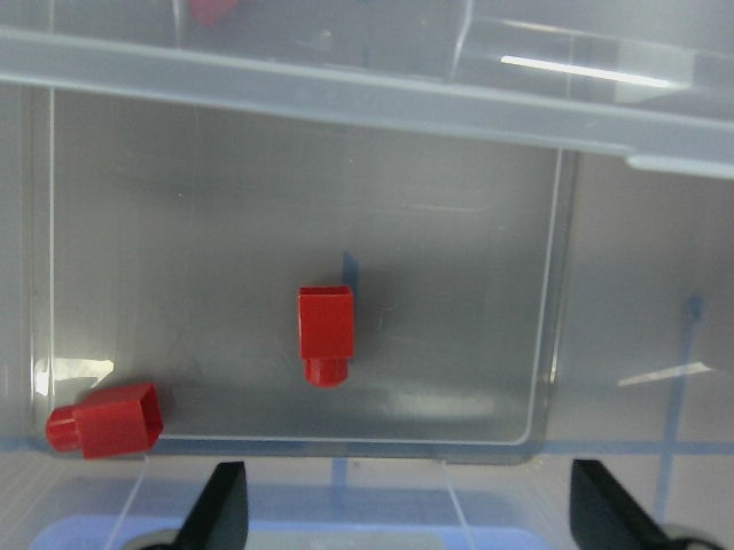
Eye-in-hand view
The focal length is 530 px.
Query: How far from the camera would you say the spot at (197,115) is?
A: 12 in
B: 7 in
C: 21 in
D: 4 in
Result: A
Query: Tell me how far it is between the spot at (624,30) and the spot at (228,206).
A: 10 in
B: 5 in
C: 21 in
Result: A
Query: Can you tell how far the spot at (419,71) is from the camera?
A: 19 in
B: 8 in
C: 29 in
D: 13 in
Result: D
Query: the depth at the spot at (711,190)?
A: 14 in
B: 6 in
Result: A
